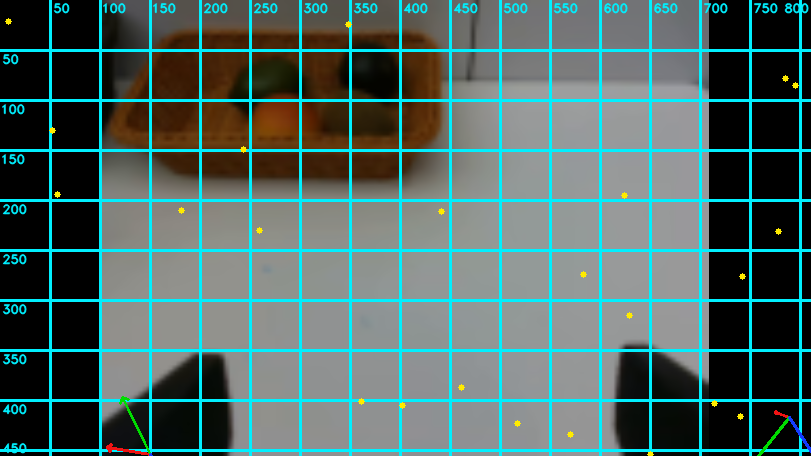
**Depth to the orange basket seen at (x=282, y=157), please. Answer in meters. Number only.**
0.511

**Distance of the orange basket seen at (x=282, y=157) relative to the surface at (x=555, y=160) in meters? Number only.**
0.259

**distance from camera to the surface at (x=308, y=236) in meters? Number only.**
0.499

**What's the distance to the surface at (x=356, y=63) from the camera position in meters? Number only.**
0.581

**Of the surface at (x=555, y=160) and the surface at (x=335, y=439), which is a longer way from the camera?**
surface at (x=555, y=160)

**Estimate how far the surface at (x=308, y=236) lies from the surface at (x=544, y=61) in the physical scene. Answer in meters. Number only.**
0.336

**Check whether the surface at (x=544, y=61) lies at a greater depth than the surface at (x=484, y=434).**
Yep

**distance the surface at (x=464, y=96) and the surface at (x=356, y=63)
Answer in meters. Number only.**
0.126

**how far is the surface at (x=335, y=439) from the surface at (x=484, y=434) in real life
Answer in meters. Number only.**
0.098

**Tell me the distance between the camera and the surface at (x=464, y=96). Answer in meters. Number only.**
0.632

